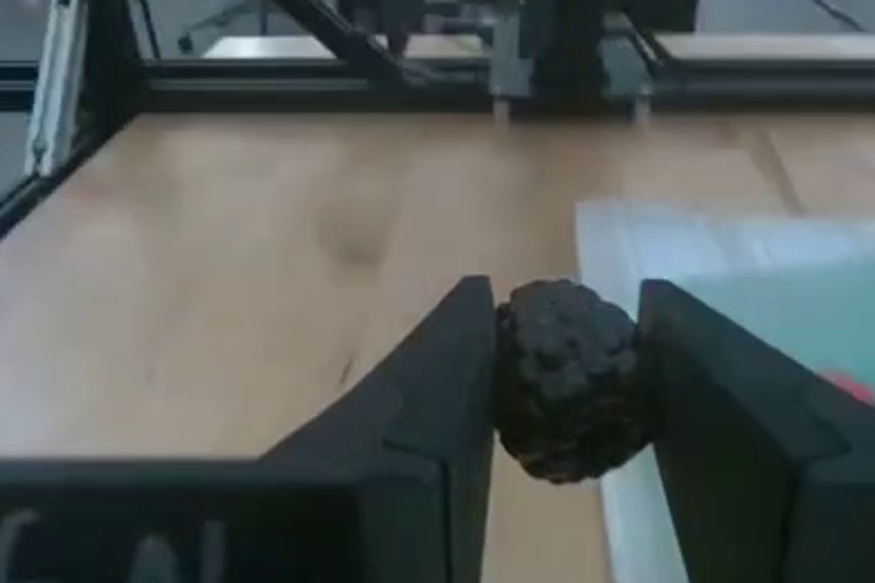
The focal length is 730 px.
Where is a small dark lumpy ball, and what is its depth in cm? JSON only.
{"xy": [565, 379], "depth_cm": 9.2}
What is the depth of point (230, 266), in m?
0.400
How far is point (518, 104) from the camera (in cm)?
55.4
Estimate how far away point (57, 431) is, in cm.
30.0
